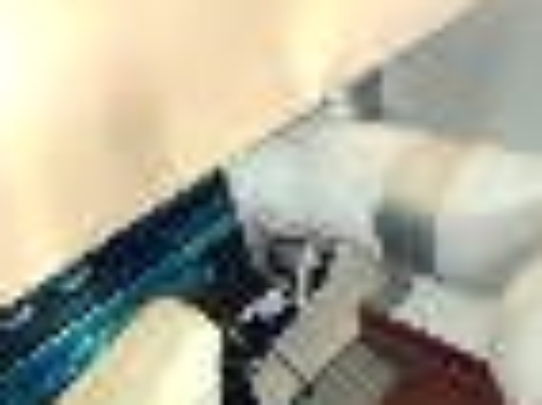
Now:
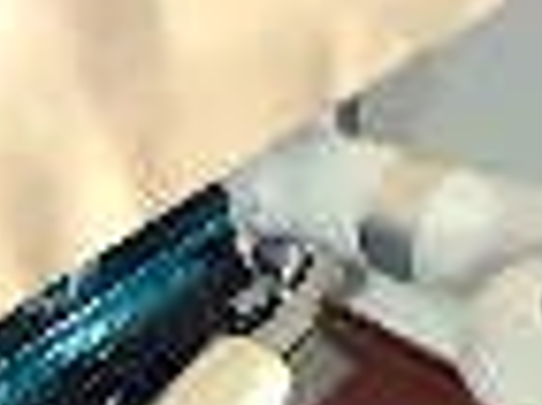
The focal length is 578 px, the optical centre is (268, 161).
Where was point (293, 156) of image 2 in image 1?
[298, 144]
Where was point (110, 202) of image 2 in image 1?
[103, 204]
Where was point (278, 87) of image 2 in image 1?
[276, 72]
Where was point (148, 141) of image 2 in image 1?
[131, 131]
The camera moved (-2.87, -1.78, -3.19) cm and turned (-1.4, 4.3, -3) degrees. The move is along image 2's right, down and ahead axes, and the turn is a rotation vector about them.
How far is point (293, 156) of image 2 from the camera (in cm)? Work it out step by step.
Same point in image 1: (298, 144)
Lens distortion: small
Without the rotation = (298, 144) rotated by (1.4, -4.3, 3) degrees = (256, 130)
Shift in x = 256 - 293 = -37 px
Pixels from centre = 256 - 268 = -12 px
Depth = (focal length * move right - pixels from centre * move ahead) / shift = (578 * (-2.87) - (-12) * (-3.19)) / (-37) = (-1658.86 - 38.28) / (-37) = -1697.14 / (-37) = 45.9 cm
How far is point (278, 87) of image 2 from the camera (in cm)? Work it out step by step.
Same point in image 1: (276, 72)
Lens distortion: small
Without the rotation = (276, 72) rotated by (1.4, -4.3, 3) degrees = (238, 57)
Shift in x = 238 - 278 = -40 px
Pixels from centre = 238 - 268 = -30 px
Depth = (focal length * move right - pixels from centre * move ahead) / shift = (578 * (-2.87) - (-30) * (-3.19)) / (-40) = (-1658.86 - 95.7) / (-40) = -1754.56 / (-40) = 43.9 cm
